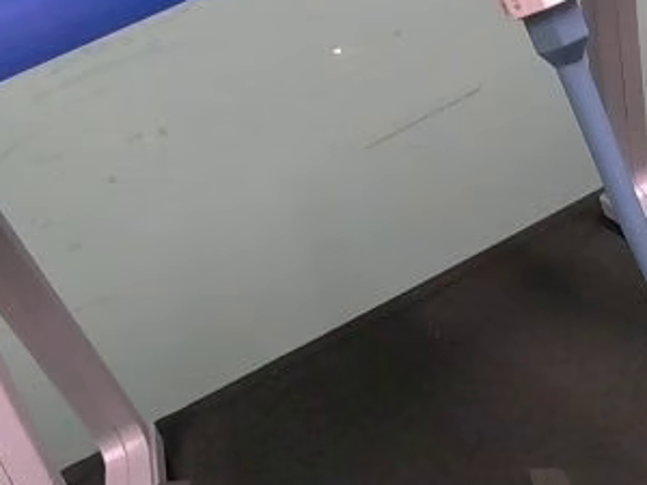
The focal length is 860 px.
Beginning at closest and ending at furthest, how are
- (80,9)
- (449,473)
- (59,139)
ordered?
(80,9), (449,473), (59,139)

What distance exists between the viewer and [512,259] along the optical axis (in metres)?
0.419

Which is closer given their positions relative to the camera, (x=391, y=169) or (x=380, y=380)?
(x=380, y=380)

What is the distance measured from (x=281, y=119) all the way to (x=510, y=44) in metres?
0.198

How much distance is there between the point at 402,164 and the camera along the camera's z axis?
71.2cm

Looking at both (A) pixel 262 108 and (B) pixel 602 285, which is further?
(A) pixel 262 108

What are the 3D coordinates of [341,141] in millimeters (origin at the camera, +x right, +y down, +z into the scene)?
(15, -83, 695)

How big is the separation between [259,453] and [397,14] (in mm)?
402

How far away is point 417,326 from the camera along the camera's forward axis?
1.335 feet

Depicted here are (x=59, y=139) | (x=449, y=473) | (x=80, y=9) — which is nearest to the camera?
(x=80, y=9)

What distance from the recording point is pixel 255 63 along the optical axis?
656 millimetres

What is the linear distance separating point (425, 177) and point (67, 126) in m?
0.291

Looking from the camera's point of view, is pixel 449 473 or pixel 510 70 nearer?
pixel 449 473

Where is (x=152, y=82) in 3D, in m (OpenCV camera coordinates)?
(-0.130, -0.121, 0.642)

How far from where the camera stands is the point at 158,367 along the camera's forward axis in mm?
728

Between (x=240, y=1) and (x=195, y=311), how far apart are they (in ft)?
0.842

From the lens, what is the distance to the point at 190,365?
2.410 ft

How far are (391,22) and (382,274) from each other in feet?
0.703

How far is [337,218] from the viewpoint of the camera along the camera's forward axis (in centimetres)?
71.6

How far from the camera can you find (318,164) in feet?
2.287

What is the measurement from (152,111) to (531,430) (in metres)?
0.424

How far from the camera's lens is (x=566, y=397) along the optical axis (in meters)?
0.330

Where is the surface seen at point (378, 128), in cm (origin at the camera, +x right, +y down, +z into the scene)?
(4.5, -9.4, 69.8)
